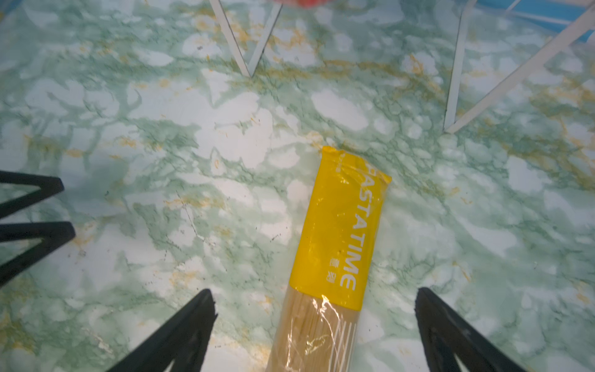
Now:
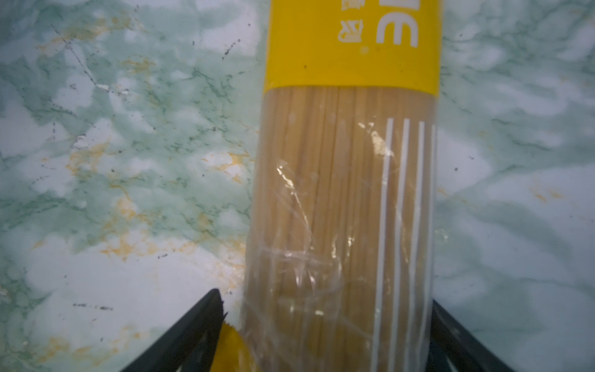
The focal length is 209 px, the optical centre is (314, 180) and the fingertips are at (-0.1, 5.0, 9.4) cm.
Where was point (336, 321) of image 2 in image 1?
out of view
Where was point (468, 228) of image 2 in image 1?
[370, 360]
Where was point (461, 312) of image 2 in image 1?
out of view
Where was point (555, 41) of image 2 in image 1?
[416, 279]
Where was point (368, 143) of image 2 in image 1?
[329, 330]
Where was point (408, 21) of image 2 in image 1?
[352, 279]
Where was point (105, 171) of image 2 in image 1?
[193, 288]
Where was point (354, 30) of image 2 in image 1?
[332, 277]
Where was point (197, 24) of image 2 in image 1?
[260, 218]
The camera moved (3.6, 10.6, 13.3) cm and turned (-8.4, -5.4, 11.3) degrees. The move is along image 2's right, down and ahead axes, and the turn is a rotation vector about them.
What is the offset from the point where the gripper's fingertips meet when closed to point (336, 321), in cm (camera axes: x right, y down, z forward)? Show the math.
Match in image 1: out of view, so can't triangulate
Depth by eye ≈ 6.8 cm
Right of the camera ≈ 0.7 cm
Down from the camera ≈ 4.4 cm
Offset = (right, down, depth) - fingertips = (0.7, 4.4, 6.8) - (-0.1, 5.0, 9.4) = (0.8, -0.6, -2.6) cm
Would the fingertips close on that exact spot? maybe
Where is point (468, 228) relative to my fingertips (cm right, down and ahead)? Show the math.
Match in image 1: (370, 360)
Lens distortion: small, but non-square pixels can throw off triangulation
Depth by eye ≈ 9.8 cm
Right of the camera = (x - centre x) × depth / focal length = (468 - 314) × 9.8 / 209 = 7.2 cm
Down from the camera = (y - centre y) × depth / focal length = (228 - 180) × 9.8 / 209 = 2.3 cm
Offset = (right, down, depth) - fingertips = (7.2, 2.3, 9.8) - (-0.1, 5.0, 9.4) = (7.3, -2.7, 0.4) cm
Would the fingertips close on that exact spot? no
